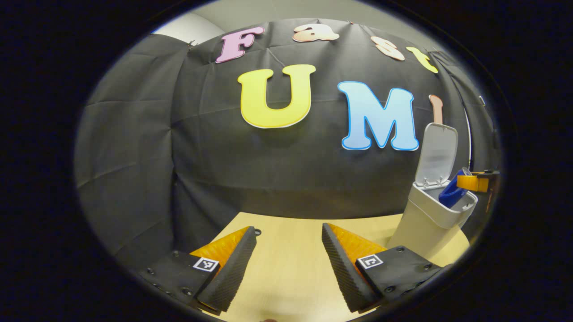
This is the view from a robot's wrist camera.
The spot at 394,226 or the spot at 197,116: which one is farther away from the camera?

It would be the spot at 197,116.

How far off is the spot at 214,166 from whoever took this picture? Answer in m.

About 0.662 m.

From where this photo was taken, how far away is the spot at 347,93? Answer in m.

It's about 0.488 m away.

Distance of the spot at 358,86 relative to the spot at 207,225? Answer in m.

Close to 1.228 m.

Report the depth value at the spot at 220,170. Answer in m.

It's 0.660 m away.

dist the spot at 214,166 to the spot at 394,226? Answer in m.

My estimate is 0.950 m.

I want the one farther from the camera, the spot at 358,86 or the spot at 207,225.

The spot at 207,225 is deeper.

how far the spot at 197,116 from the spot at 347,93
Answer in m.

Somewhere around 0.746 m.

